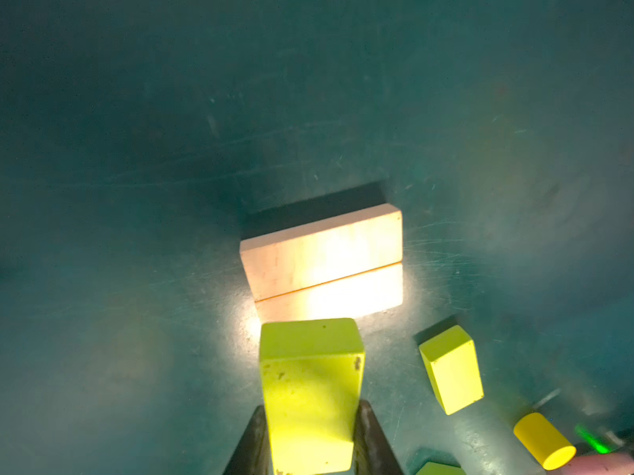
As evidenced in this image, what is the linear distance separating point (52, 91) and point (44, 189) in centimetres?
3.4

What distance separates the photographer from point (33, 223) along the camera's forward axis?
106 mm

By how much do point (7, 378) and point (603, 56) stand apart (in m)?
0.326

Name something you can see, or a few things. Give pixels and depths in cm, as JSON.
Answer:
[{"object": "lime-green wooden bar", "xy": [310, 371], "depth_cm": 7.5}]

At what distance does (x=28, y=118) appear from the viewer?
9.6 centimetres

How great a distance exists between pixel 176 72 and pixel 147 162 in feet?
0.112

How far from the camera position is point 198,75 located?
0.103m

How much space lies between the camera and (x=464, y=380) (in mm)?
178

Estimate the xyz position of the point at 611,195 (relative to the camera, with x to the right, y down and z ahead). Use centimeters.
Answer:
(17.7, -2.3, 16.8)

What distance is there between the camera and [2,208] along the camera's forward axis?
4.01 inches

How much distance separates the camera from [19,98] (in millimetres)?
93

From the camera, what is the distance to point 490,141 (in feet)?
0.457

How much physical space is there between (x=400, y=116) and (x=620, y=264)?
200 millimetres

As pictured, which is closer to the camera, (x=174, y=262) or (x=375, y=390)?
(x=174, y=262)

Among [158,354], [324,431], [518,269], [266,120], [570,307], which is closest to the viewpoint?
[324,431]

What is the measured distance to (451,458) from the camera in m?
0.241

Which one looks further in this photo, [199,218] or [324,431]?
[199,218]

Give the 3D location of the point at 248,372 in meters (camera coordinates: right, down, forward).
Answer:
(-0.042, 0.077, 0.156)
